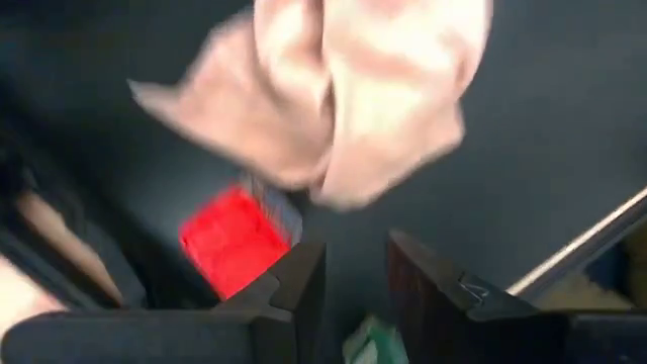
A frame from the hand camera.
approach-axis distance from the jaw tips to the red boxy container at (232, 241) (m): 0.063
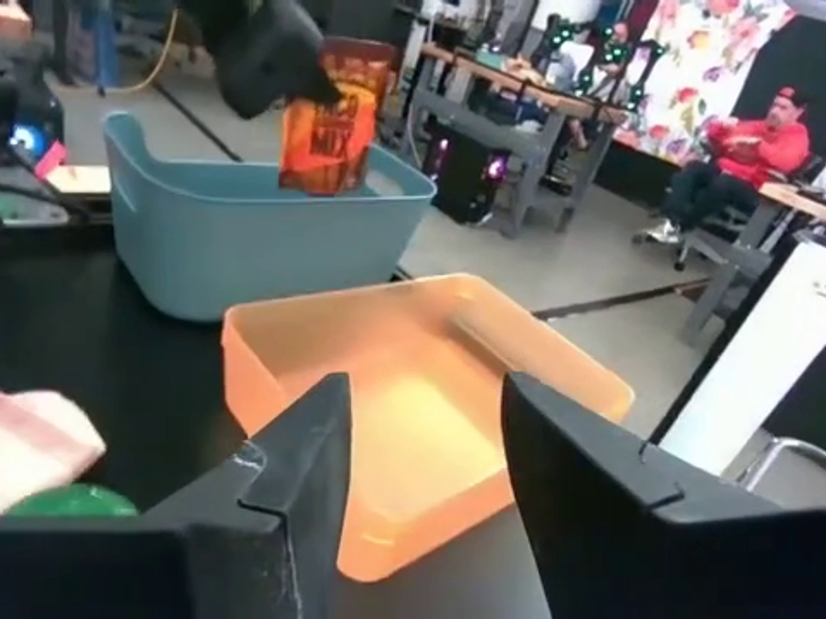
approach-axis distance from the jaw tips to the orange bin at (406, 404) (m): 0.287
